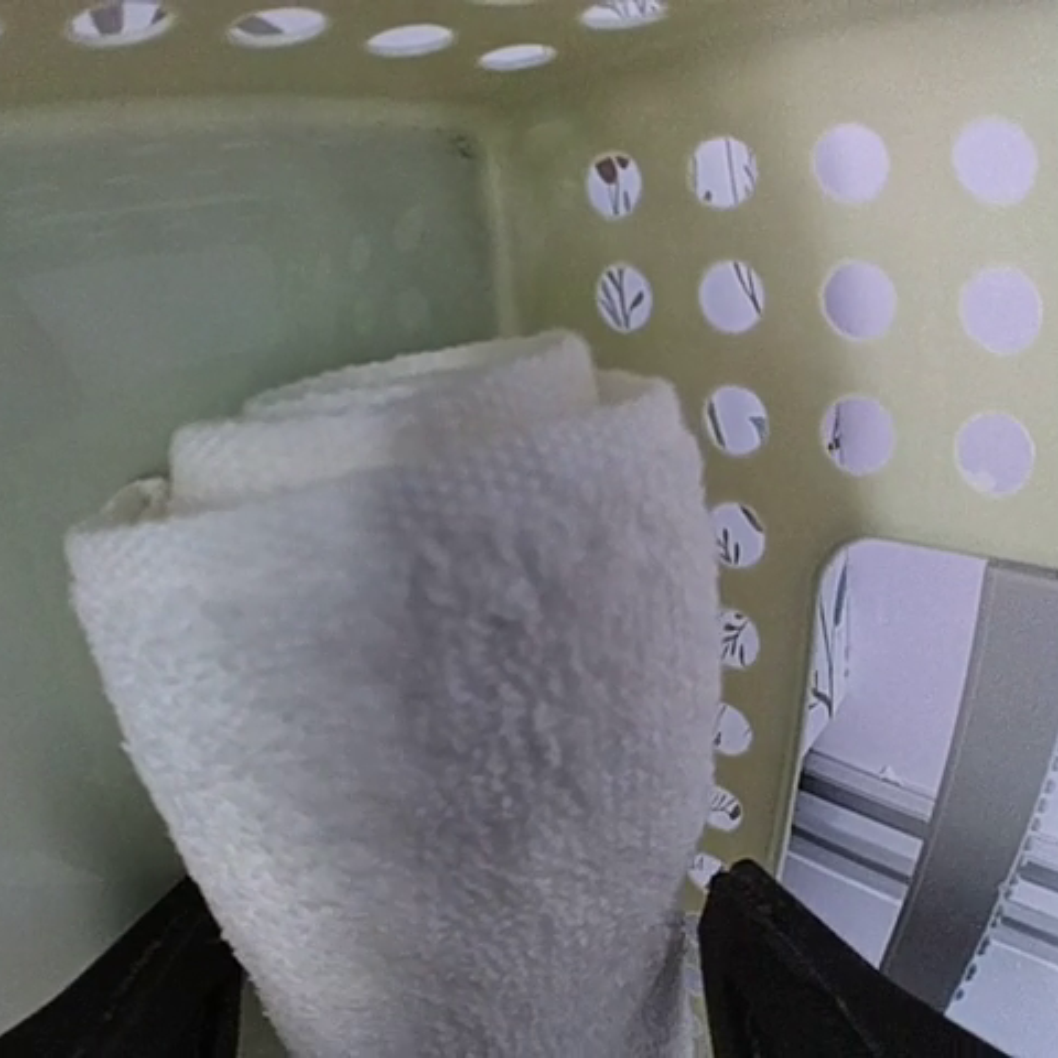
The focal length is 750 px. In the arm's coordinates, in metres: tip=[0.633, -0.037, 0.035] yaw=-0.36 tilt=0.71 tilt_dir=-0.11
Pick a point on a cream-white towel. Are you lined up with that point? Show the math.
Cream-white towel: pixel (415, 677)
Spot straight below the gripper: (469, 908)
Gap right in the picture: about -0.017 m
Gap up in the picture: about 0.049 m
Picture right, in the arm's axes = (cos(yaw), sin(yaw)) = (cos(-0.36), sin(-0.36)) = (0.936, -0.352)
Picture up, in the arm's axes = (-sin(yaw), cos(yaw)) = (0.352, 0.936)
Move = gap right * picture right + gap up * picture up = -0.017 * (0.936, -0.352) + 0.049 * (0.352, 0.936) = (0.001, 0.052) m
Target = tip + move = (0.633, -0.037) + (0.001, 0.052) = (0.634, 0.015) m
Distance to move = sqrt(0.001^2 + 0.052^2) = 0.052 m
Lined up (within 0.02 m)? 0.052 >= 0.02, so no
